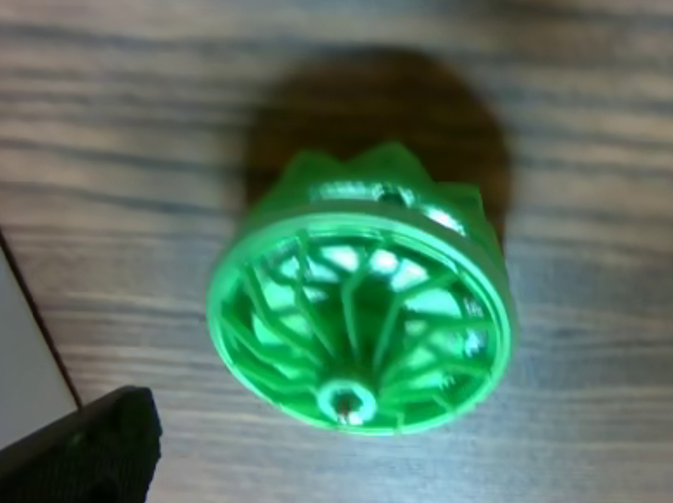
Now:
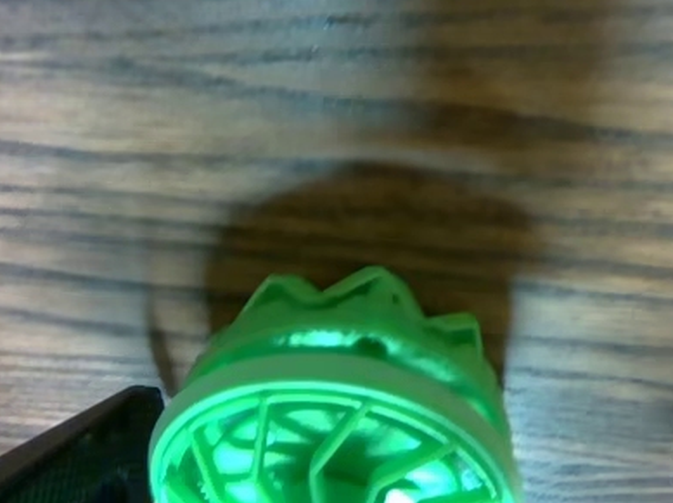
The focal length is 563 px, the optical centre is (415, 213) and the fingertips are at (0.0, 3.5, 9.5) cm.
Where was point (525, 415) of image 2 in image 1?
[521, 283]
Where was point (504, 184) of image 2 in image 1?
[501, 64]
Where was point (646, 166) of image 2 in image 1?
[625, 46]
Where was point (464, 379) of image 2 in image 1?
[469, 229]
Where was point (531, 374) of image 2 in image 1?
[528, 242]
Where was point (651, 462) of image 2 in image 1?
[634, 325]
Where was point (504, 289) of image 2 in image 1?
[504, 164]
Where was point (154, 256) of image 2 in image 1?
[201, 137]
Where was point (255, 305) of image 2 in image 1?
[287, 177]
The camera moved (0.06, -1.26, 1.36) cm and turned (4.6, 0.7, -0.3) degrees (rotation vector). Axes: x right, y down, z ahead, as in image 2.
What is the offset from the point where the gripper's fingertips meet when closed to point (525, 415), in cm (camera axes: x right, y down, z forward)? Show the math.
Match in image 1: (521, 283)
Lens distortion: small
Corrected for the turn = (521, 283) rotated by (-4.6, -0.7, 0.3) degrees = (515, 330)
Disparity in y = 330 - 415 = -85 px
Pixels from centre = 330 - 213 = 117 px
Depth = (focal length · move down - pixels from centre · move ahead) / disparity = (563 · (-1.26) - 117 · 1.36) / (-85) = (-709.38 - 159.12) / (-85) = -868.5 / (-85) = 10.2 cm
Right of the camera = (x - centre x) · depth / focal length = (525 - 415) · 10.2 / 563 = 2.0 cm
Down from the camera = (y - centre y) · depth / focal length = (415 - 213) · 10.2 / 563 = 3.7 cm
From the fingertips = (right, down, depth) - fingertips = (2.0, 3.7, 10.2) - (0.0, 3.5, 9.5) = (2.0, 0.2, 0.7) cm
Between the fingers? maybe
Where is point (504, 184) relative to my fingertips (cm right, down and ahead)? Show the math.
Match in image 1: (501, 64)
Lens distortion: small
Corrected for the turn = (501, 64) rotated by (-4.6, -0.7, 0.3) degrees = (493, 112)
Disparity in y = 112 - 184 = -72 px
Pixels from centre = 112 - 213 = -101 px
Depth = (focal length · move down - pixels from centre · move ahead) / disparity = (563 · (-1.26) - (-101) · 1.36) / (-72) = (-709.38 - (-137.36)) / (-72) = -572.02 / (-72) = 7.9 cm
Right of the camera = (x - centre x) · depth / focal length = (504 - 415) · 7.9 / 563 = 1.2 cm
Down from the camera = (y - centre y) · depth / focal length = (184 - 213) · 7.9 / 563 = -0.4 cm
From the fingertips = (right, down, depth) - fingertips = (1.2, -0.4, 7.9) - (0.0, 3.5, 9.5) = (1.2, -3.9, -1.6) cm
Between the fingers? no
